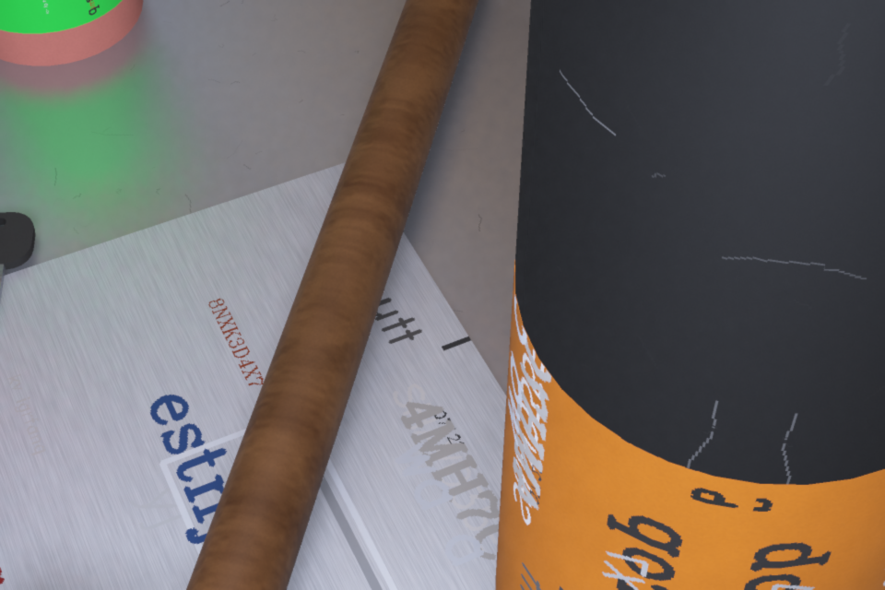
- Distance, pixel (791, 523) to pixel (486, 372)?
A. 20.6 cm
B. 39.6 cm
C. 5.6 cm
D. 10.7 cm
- A
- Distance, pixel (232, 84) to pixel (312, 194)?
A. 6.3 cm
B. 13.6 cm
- A
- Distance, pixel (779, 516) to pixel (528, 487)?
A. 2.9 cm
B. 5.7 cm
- B
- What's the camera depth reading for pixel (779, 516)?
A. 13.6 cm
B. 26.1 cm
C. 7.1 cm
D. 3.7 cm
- B
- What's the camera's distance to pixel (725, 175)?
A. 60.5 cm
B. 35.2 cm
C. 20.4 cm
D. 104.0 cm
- C
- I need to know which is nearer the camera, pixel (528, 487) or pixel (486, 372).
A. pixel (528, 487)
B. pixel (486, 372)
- A
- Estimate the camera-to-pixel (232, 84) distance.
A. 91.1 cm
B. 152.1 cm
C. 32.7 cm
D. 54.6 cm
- D
